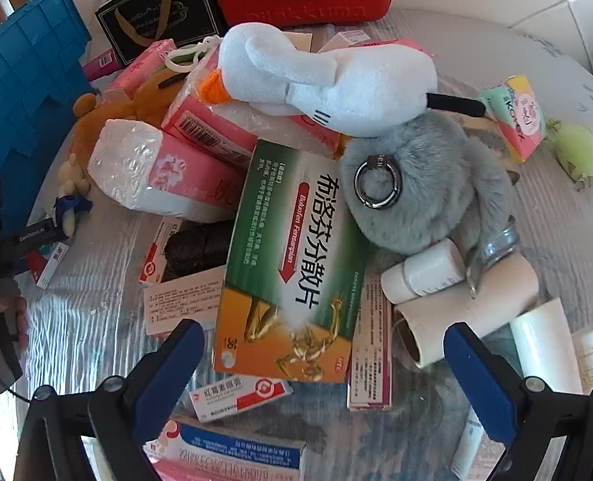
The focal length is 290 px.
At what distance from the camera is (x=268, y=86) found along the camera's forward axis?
13.3 cm

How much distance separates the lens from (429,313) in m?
0.157

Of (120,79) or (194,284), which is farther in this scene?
(120,79)

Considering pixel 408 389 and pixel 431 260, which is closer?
pixel 431 260

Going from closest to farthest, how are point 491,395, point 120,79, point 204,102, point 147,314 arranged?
1. point 491,395
2. point 204,102
3. point 147,314
4. point 120,79

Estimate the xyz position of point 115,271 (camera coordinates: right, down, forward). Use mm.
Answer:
(-192, 32, 262)

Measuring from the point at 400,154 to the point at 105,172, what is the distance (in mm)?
189

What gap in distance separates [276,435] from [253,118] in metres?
0.221

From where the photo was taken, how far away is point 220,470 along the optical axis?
0.494 feet

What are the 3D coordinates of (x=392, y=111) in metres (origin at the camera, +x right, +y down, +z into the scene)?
(0.045, -0.063, 0.124)

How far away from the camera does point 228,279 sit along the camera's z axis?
0.535 feet

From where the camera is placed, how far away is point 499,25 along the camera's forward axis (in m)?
0.390

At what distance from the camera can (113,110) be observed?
217mm

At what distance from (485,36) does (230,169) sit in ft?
1.806

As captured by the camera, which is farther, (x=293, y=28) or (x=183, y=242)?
(x=293, y=28)

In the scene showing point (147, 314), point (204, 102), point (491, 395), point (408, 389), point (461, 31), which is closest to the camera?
point (491, 395)

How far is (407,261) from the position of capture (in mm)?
169

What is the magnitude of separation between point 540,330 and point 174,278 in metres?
0.282

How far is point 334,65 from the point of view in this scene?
0.395 ft

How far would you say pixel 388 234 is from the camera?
149 millimetres

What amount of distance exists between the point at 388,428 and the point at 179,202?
0.212 meters

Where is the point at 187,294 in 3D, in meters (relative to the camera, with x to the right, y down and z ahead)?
(-0.085, 0.042, 0.211)

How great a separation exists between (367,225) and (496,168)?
8.8 cm
